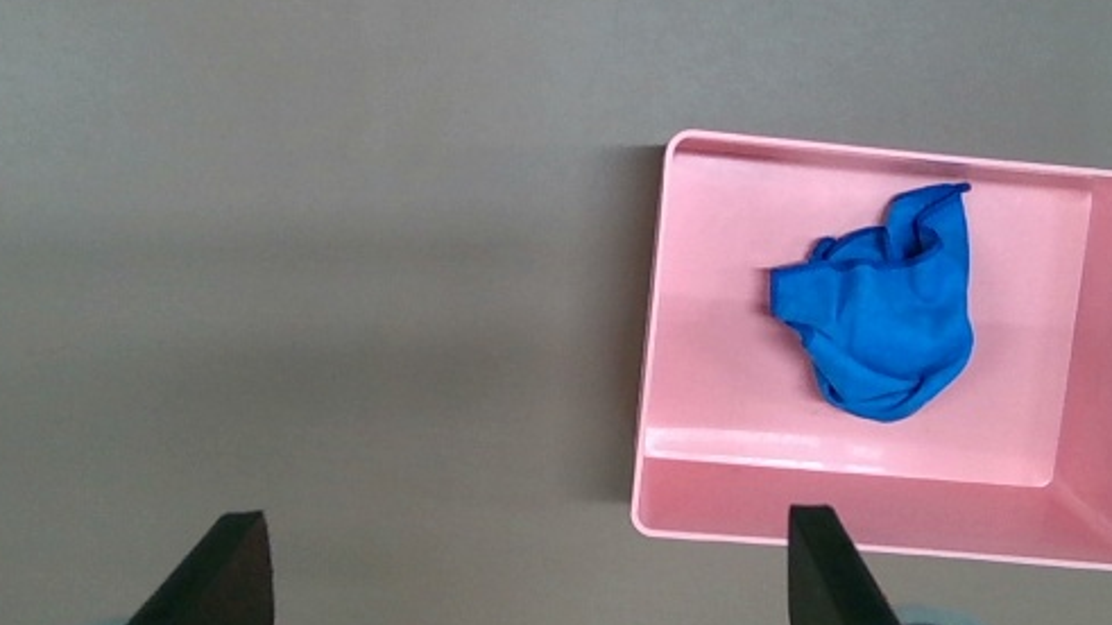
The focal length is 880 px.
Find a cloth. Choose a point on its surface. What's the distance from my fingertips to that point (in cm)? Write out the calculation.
Where the fingertips would meet: at (529, 524), depth ≈ 16.4 cm
Cloth: at (877, 304), depth ≈ 56.4 cm
Ahead = object depth − fingertip depth = 56.4 − 16.4 = 40.0 cm
Right of the fingertips ≈ 19.8 cm
Down from the fingertips ≈ 0.4 cm
Distance = √(ahead² + right² + down²) = √(40.0² + 19.8² + 0.4²) = 44.6 cm
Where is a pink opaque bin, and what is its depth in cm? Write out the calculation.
Pixel: (1038, 463)
Opposite edges: (902, 551), (939, 156)
Apparent size = √((939 − 902)² + (551 − 156)²) = 397 px
Actual size ≈ 25.7 cm
Distance = focal length × actual size / apparent size = 880 × 25.7 / 397 = 57.0 cm
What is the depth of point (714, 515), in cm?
54.7
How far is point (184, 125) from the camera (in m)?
0.596
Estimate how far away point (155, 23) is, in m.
0.590
